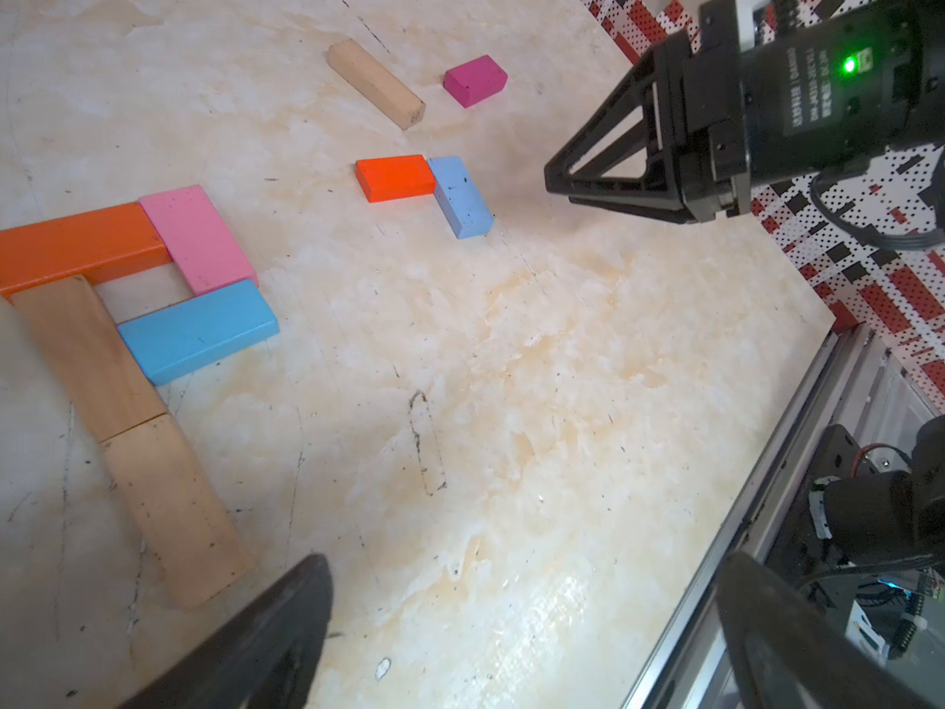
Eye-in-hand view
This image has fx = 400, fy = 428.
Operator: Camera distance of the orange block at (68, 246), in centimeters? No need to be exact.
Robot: I'd say 19 centimeters.
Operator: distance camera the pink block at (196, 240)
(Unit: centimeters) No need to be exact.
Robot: 21 centimeters from the camera.
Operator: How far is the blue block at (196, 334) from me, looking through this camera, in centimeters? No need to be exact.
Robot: 19 centimeters, roughly.
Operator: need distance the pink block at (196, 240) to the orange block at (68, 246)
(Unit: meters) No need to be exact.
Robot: Looks like 0.05 meters.
